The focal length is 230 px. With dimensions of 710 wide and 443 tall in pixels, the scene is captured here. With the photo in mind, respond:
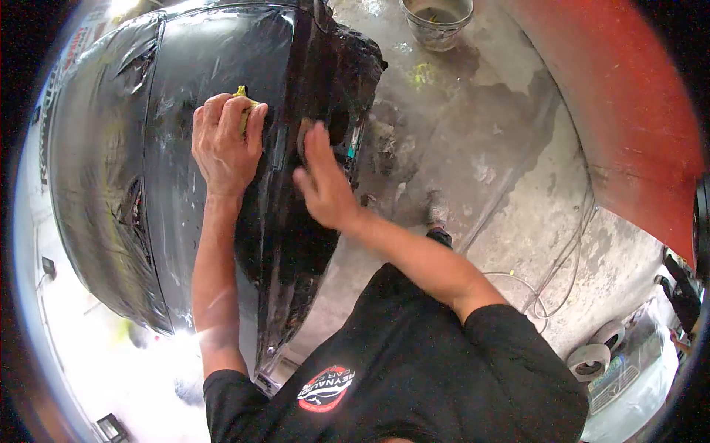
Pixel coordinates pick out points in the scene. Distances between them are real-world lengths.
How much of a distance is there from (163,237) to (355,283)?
1.320 metres

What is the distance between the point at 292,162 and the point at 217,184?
0.363ft

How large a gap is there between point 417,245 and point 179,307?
2.122ft

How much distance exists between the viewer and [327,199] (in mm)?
336

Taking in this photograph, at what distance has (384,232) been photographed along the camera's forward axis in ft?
1.145

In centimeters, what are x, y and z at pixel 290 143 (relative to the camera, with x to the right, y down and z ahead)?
(-11.2, -12.1, 29.0)

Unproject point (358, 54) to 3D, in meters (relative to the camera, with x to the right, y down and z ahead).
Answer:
(-0.032, -0.487, 0.492)

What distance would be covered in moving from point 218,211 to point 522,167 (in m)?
1.330

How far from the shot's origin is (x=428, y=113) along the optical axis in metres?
1.059

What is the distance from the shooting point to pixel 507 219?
1.145 meters

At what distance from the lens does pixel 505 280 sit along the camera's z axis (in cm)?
136.5

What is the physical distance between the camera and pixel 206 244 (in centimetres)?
24.8

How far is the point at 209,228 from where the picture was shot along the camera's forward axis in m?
0.244

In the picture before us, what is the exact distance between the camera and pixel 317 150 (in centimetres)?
33.3

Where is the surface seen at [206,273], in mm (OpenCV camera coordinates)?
(-221, 59, 246)

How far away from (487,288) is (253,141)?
373 millimetres

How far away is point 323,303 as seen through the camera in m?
1.886

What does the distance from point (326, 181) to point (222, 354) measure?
0.984 ft
